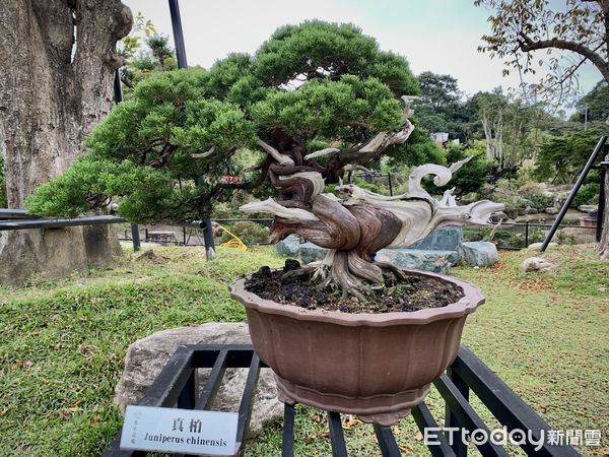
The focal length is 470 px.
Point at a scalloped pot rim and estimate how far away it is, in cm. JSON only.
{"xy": [365, 317], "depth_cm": 75.7}
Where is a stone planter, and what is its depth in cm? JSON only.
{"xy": [356, 352], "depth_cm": 78.1}
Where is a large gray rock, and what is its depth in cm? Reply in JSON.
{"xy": [231, 384], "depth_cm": 143.9}
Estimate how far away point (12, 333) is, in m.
1.66
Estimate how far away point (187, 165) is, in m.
1.12
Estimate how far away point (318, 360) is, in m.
0.80
